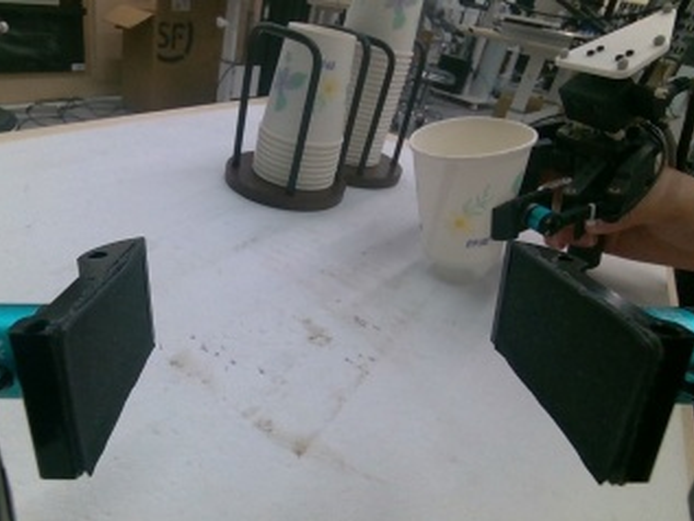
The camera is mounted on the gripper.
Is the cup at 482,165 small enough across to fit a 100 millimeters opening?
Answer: Yes
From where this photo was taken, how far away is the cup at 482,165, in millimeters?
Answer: 280 millimeters
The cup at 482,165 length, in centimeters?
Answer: 10.9 centimeters
